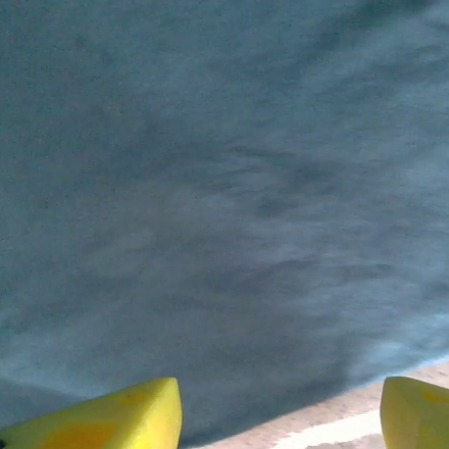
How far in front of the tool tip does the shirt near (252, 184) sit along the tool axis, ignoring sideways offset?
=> 0.139m
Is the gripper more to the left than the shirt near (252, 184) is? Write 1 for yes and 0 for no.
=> 0
